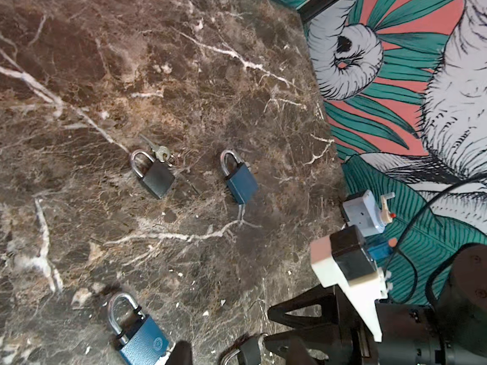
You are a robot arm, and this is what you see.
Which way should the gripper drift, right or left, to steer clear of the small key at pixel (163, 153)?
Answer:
right
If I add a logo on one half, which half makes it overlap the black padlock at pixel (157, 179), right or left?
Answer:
left
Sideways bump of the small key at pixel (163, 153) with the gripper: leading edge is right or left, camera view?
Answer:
left
